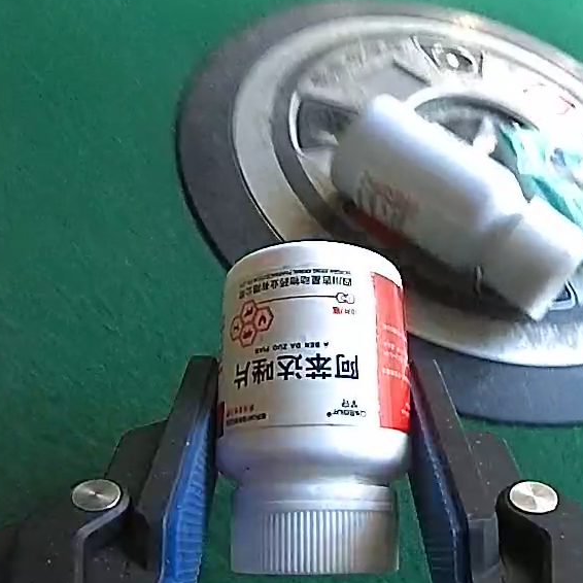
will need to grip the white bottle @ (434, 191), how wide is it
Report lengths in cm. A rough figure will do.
3
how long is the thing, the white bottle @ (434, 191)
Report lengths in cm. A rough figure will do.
8
